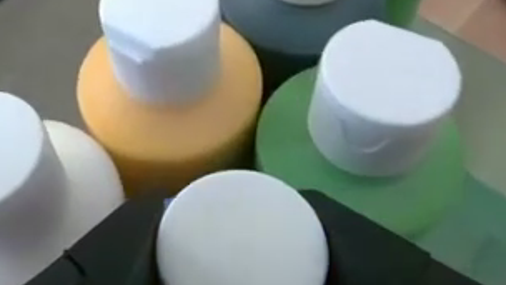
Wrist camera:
Going by the photo, to move the white cap @ (388, 75) to where the yellow bottle is, would you go right or left?
=> left
Is the white cap @ (388, 75) small enough across to fit between gripper fingers set to 59 millimetres?
=> yes
